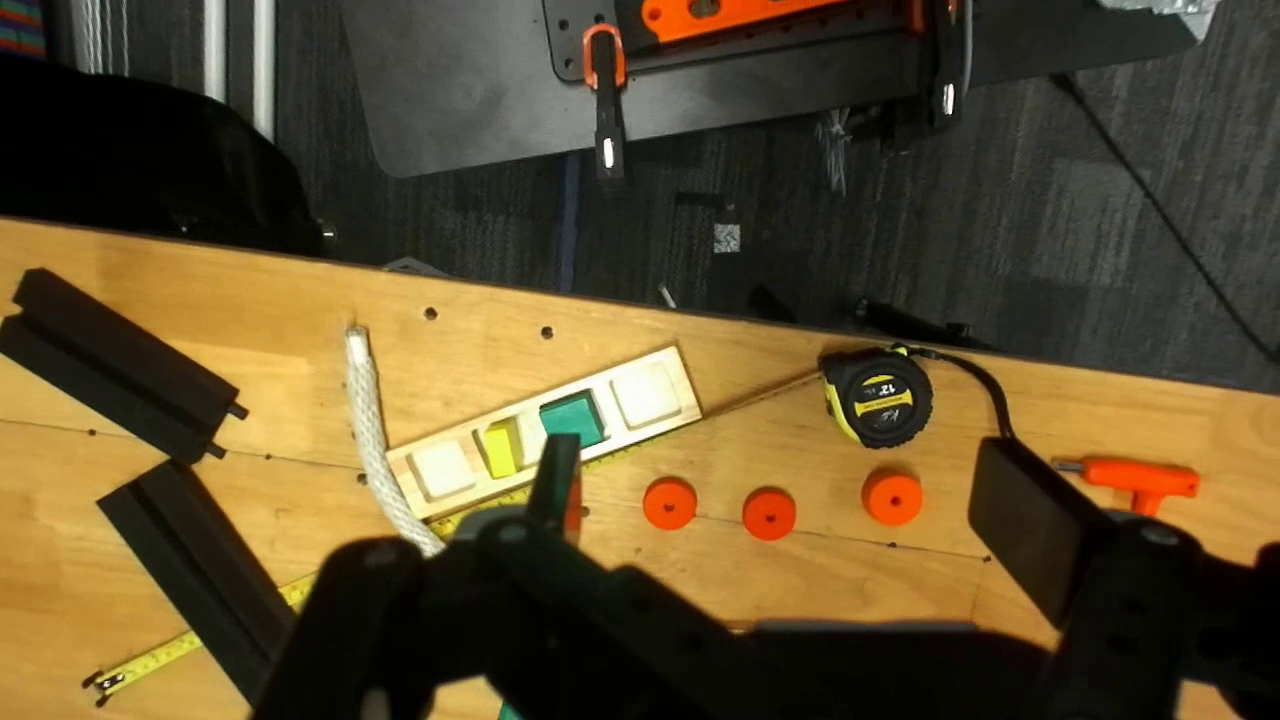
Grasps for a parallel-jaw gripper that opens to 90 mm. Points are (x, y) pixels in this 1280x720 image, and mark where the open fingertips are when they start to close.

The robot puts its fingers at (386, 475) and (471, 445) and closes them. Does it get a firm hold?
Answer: No

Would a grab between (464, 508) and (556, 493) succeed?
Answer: No

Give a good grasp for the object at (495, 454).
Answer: [[475, 449], [536, 450]]

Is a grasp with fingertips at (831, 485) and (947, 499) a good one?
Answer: Yes

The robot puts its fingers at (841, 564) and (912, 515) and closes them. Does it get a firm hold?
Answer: No

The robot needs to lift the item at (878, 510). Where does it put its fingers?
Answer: [[853, 516], [925, 467]]

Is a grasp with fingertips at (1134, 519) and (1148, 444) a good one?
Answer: Yes

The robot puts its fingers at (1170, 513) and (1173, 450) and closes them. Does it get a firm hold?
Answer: Yes

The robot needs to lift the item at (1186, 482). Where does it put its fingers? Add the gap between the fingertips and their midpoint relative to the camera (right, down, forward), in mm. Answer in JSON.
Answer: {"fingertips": [[1119, 516], [1140, 445]], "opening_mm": 52, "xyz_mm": [331, 79, 499]}

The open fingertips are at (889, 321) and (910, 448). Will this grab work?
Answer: Yes

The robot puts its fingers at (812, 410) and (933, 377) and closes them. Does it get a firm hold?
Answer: Yes

